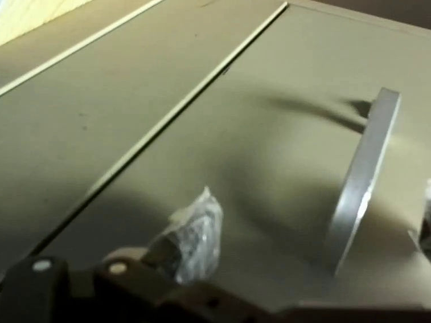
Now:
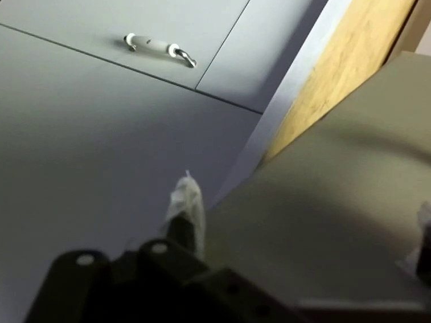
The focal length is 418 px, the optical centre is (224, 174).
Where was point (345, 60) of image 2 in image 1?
out of view
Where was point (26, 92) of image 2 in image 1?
out of view
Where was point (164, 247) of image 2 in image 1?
on the gripper
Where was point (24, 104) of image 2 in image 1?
out of view
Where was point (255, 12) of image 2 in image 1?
out of view
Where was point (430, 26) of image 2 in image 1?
out of view
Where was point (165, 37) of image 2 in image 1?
out of view
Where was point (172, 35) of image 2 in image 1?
out of view
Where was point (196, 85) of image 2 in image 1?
out of view
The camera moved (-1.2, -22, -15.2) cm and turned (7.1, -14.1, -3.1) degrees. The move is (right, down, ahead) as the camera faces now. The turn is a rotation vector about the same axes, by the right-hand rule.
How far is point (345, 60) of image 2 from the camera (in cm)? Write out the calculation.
Same point in image 1: out of view, so can't triangulate
Depth by eye ≈ 52.6 cm
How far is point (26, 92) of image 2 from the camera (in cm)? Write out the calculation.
Same point in image 1: out of view, so can't triangulate
Depth by eye ≈ 68.3 cm
